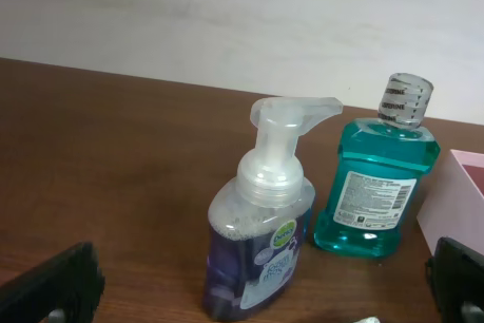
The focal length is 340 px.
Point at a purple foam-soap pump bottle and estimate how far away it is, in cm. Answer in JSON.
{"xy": [259, 231], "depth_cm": 20.5}
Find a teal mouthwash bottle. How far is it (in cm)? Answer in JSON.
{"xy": [379, 184], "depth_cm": 27.3}
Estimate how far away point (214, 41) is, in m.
0.580
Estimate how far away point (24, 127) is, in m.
0.436
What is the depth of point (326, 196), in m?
0.397
